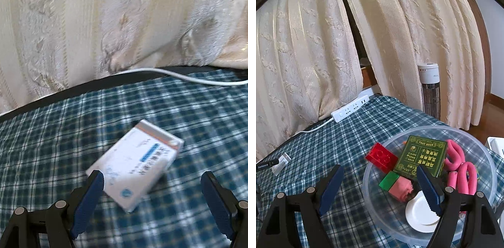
Operator: depth of the surface at (148, 142)
Measure in cm. Number only.
Robot: 17.8
Operator: What distance separates the checked cloth at (239, 136) from the camera, in cm? Number only.
Robot: 17.8
Operator: Which one is less deep in the scene, the surface at (48, 198) or the surface at (80, 13)?
Robot: surface at (48, 198)
Operator: Depth estimate for the white box at (134, 169), please. Measure in cm. Number only.
Robot: 15.7
